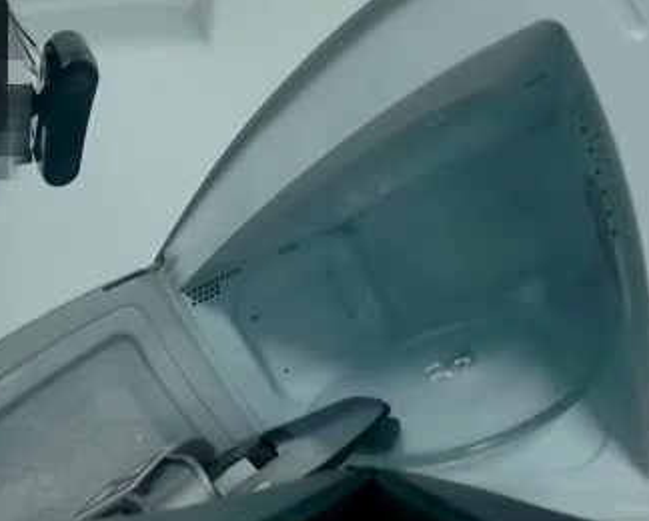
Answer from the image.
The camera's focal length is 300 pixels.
Question: How far apart, point to point, are the plate at (535, 397) and the surface at (295, 177) (inches)? Leave out the unit.
Answer: 7.8

Question: How far is the plate at (535, 397) from where the picture was taken (inches)? Leave out the unit.
Answer: 6.2

Question: Can you see whether the surface at (339, 229) or the surface at (295, 177) is farther from the camera?
Answer: surface at (339, 229)

